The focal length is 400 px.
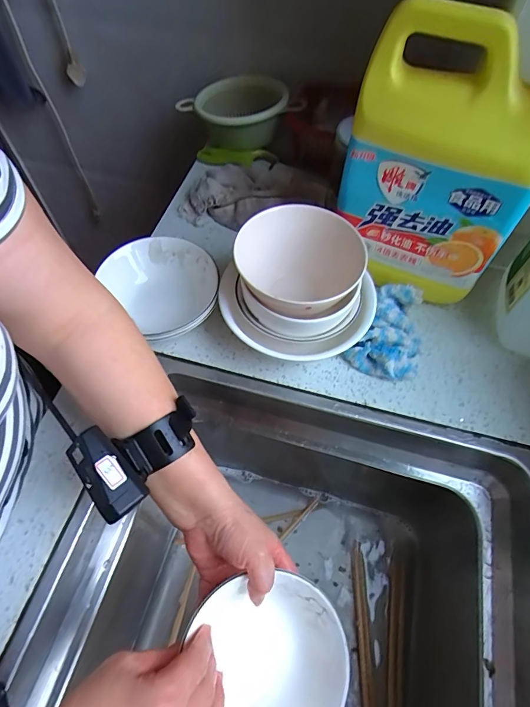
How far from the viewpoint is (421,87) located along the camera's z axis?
34.1 cm

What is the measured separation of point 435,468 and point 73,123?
90.2 cm

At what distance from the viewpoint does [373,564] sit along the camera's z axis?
0.551m

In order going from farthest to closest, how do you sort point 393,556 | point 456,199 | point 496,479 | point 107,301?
point 393,556, point 496,479, point 456,199, point 107,301

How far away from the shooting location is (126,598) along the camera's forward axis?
0.553m

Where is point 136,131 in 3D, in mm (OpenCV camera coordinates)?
(-266, -458, 825)

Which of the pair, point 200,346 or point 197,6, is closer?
point 200,346

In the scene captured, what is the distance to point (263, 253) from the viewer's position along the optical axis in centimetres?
42.4

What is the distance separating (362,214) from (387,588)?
0.478 meters

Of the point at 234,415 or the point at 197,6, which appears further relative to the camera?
the point at 197,6

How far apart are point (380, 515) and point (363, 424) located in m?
0.231

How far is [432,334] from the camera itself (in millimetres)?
476

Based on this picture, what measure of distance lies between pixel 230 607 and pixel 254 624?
0.083 ft

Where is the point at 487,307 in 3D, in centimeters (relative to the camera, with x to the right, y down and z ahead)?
(27.1, -5.6, 48.5)

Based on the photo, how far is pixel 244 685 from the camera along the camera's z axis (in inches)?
12.87

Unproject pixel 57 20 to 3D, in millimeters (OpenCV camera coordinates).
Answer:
(-335, -538, 645)

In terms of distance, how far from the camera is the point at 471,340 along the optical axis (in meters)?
0.472

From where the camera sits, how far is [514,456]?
407mm

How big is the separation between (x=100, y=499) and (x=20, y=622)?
13.8cm

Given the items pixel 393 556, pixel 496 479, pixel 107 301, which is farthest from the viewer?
pixel 393 556

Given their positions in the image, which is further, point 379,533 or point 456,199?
point 379,533

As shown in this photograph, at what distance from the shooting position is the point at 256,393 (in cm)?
44.1

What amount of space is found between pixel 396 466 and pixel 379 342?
5.60 inches
